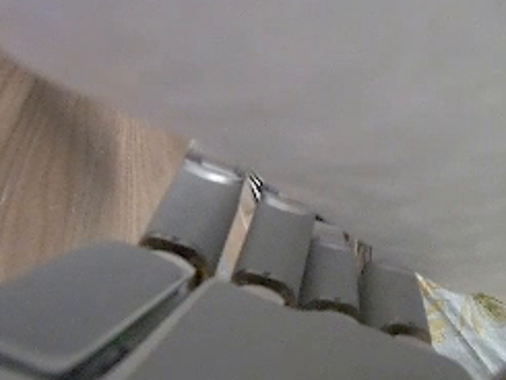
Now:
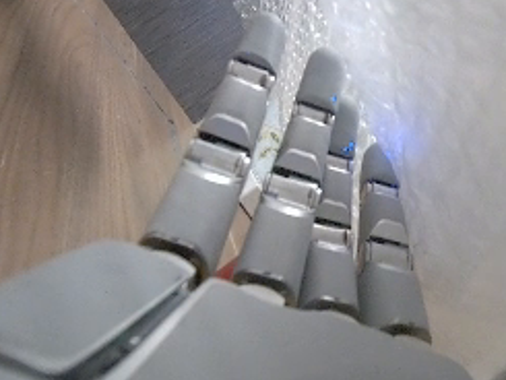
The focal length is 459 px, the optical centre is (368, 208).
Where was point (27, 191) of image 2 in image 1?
[29, 228]
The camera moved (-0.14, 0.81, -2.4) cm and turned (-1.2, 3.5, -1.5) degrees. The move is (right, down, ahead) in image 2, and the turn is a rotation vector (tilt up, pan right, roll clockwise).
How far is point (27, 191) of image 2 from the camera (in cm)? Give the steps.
In image 1: (29, 228)
Lens distortion: small
Corrected for the turn = (29, 228) rotated by (1.2, -3.5, 1.5) degrees = (-17, 209)
Disparity in x = -17 - 27 = -44 px
Pixels from centre = -17 - 368 = -385 px
Depth = (focal length · move right - pixels from centre · move ahead) / disparity = (459 · (-0.14) - (-385) · (-2.4)) / (-44) = (-64.26 - 924) / (-44) = -988.26 / (-44) = 22.5 cm
